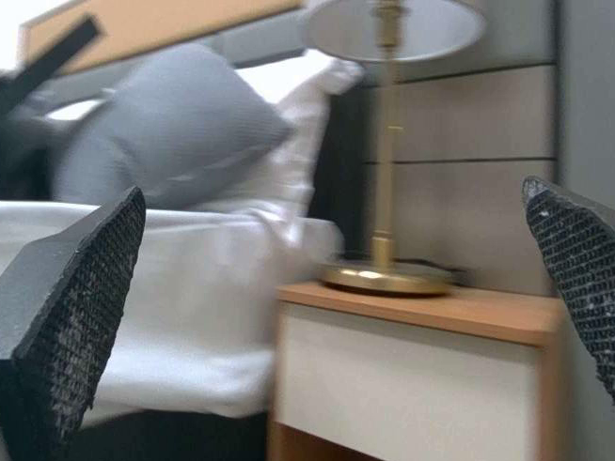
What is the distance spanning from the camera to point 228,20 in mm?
1194

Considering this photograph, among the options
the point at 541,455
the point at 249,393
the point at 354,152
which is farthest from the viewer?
the point at 354,152

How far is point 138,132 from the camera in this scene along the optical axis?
2.256 feet

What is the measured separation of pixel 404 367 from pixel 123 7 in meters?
1.281

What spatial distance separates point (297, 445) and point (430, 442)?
262 mm

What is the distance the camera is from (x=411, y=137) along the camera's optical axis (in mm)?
907

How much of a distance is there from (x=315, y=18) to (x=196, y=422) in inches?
20.91

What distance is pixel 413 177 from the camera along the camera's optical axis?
0.904 metres

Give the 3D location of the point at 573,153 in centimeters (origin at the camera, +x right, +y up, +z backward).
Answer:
(44.0, 9.6, -76.0)

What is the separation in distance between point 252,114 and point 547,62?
1.676 ft

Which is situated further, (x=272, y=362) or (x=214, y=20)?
(x=214, y=20)

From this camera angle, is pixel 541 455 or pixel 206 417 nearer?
pixel 541 455

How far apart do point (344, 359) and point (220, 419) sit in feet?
0.758

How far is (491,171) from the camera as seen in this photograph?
829mm

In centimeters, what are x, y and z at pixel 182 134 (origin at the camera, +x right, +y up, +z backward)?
(-19.5, 11.2, -70.2)

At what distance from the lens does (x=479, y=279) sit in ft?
2.750

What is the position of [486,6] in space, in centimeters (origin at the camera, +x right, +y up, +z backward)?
(33.1, 31.2, -83.2)

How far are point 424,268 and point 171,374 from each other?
43.3 centimetres

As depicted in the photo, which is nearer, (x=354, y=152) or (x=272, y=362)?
(x=272, y=362)

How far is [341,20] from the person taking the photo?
82.3 cm

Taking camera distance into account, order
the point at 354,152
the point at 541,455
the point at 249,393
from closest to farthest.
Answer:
the point at 541,455
the point at 249,393
the point at 354,152

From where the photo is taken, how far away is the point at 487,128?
2.730 feet

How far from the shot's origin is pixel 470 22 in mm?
774
